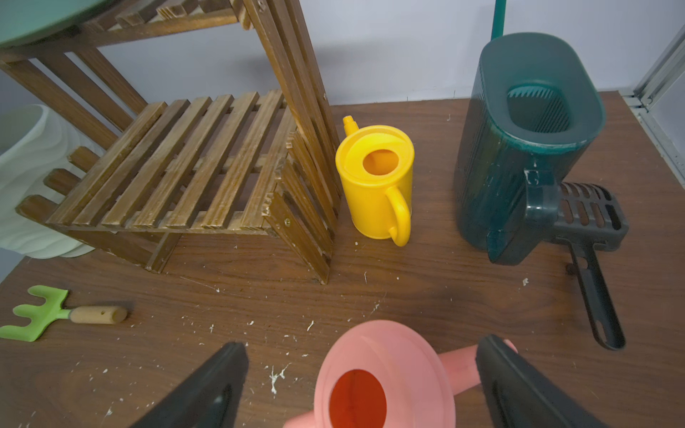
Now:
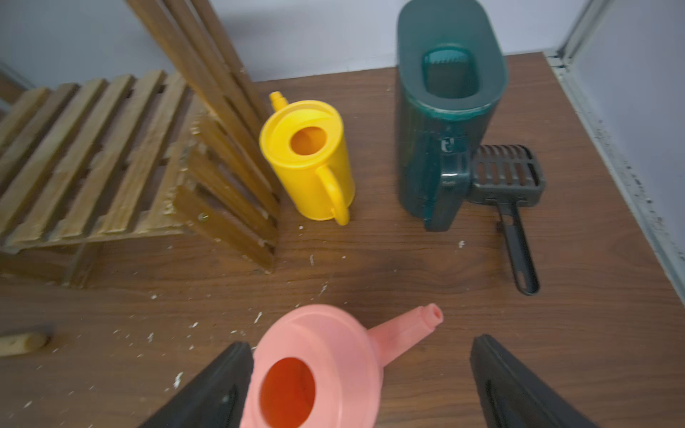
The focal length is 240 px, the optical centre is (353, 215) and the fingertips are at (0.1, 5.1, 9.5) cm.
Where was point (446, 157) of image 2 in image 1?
[531, 189]
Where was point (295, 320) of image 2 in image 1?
[365, 333]
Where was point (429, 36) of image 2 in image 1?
[515, 71]
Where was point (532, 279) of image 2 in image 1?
[614, 333]
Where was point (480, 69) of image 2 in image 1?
[571, 106]
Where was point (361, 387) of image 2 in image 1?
[435, 411]
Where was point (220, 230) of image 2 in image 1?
[296, 236]
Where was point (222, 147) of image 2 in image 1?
[305, 161]
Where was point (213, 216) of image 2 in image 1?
[294, 222]
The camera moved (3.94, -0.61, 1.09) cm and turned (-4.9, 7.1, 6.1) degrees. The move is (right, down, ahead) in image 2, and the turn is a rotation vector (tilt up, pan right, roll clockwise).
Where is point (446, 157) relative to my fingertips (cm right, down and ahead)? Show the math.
Same point in image 1: (531, 189)
Lens distortion: small
Corrected for the turn = (531, 189) rotated by (4.9, -7.1, -6.1) degrees = (486, 155)
Disparity in x = 486 - 446 = 40 px
Pixels from centre = 486 - 353 = 133 px
Depth = (focal length × move right - pixels from centre × move ahead) / disparity = (240 × 3.94 - 133 × 1.09) / 40 = (945.6 - 144.97) / 40 = 800.63 / 40 = 20.0 cm
Right of the camera ≈ 7.7 cm
Down from the camera ≈ -4.5 cm
Offset = (right, down, depth) - fingertips = (7.7, -4.5, 20.0) - (0.1, 5.1, 9.5) = (7.6, -9.6, 10.5) cm
Between the fingers? no
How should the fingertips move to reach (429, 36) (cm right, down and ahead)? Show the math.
Same point in image 1: (515, 71)
Lens distortion: small
Corrected for the turn = (515, 71) rotated by (4.9, -7.1, -6.1) degrees = (466, 38)
Disparity in x = 466 - 429 = 37 px
Pixels from centre = 466 - 353 = 113 px
Depth = (focal length × move right - pixels from centre × move ahead) / disparity = (240 × 3.94 - 113 × 1.09) / 37 = (945.6 - 123.17) / 37 = 822.43 / 37 = 22.2 cm
Right of the camera ≈ 6.9 cm
Down from the camera ≈ -15.5 cm
Offset = (right, down, depth) - fingertips = (6.9, -15.5, 22.2) - (0.1, 5.1, 9.5) = (6.8, -20.6, 12.7) cm
Between the fingers? no
